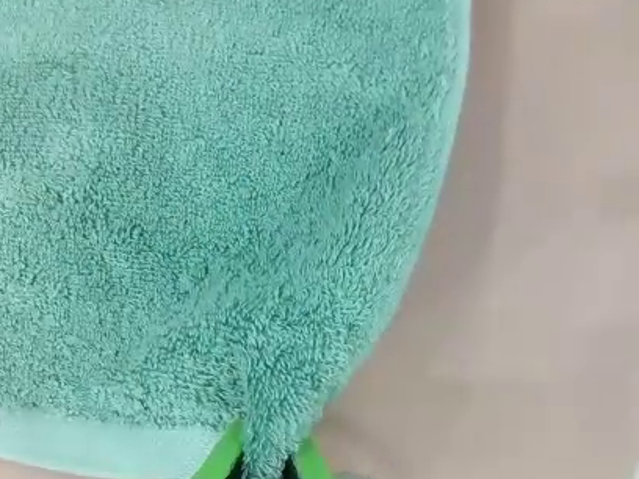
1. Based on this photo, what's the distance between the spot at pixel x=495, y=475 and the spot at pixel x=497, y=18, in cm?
I'd say 16.6 centimetres.
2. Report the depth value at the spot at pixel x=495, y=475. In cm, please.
Looks like 19.6 centimetres.
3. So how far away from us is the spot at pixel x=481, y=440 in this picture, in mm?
About 194 millimetres.
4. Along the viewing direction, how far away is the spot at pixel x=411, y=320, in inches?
Depth: 7.4 inches.
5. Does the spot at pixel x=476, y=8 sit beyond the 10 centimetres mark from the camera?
yes
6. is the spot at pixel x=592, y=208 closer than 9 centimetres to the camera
no
